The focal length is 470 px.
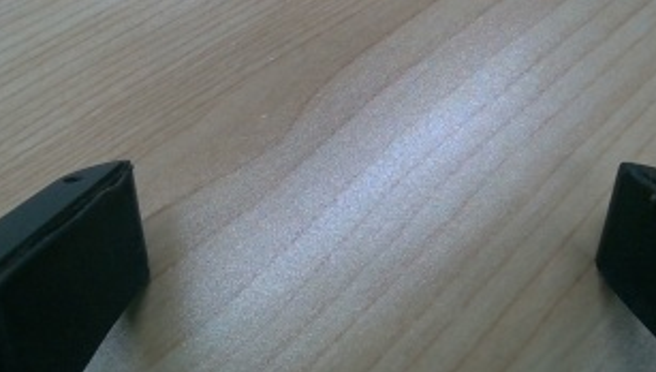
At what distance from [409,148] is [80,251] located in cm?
6.9

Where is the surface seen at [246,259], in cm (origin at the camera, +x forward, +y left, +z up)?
(9.8, 1.7, -1.5)

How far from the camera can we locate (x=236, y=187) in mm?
104

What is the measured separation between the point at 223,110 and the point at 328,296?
0.050m

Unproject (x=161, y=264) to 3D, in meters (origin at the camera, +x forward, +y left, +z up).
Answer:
(0.098, 0.035, -0.016)

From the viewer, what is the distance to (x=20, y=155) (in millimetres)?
108

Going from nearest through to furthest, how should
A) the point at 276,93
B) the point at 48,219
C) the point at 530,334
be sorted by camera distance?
the point at 48,219, the point at 530,334, the point at 276,93

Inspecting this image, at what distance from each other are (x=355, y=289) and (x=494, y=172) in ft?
0.136

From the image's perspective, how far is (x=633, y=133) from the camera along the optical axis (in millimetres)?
107

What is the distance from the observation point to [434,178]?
0.104m

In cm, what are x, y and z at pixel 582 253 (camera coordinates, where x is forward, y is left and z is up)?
(9.7, -5.4, -1.4)

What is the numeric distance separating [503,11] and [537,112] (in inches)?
1.23

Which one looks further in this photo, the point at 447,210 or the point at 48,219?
the point at 447,210

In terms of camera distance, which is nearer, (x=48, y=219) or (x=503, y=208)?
(x=48, y=219)

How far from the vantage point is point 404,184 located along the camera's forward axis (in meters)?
0.103

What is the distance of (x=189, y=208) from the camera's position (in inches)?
4.02

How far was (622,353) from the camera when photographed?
0.089 metres

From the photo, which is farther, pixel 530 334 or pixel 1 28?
pixel 1 28

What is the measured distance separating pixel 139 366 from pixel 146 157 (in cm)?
4.5

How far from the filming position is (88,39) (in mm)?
120

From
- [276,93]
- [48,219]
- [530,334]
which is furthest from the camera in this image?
[276,93]

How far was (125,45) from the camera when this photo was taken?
0.119 metres
